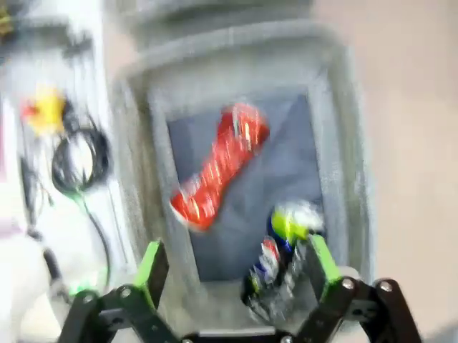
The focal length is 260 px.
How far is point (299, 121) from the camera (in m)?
0.272
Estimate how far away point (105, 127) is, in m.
0.473
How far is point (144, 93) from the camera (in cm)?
27.0
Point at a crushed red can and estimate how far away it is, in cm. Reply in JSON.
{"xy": [242, 133], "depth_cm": 23.5}
